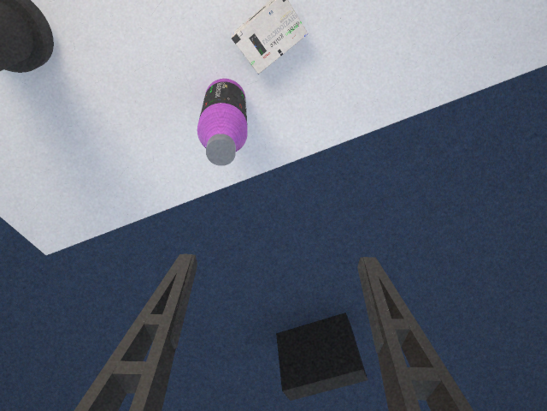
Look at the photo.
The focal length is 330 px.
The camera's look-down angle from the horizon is 53 degrees.
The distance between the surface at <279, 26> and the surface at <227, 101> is 0.109 m.
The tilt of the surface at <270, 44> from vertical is 90 degrees.
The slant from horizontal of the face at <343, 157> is 0 degrees.
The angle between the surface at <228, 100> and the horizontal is 90 degrees.
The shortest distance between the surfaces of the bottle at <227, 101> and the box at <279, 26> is 0.033 m.
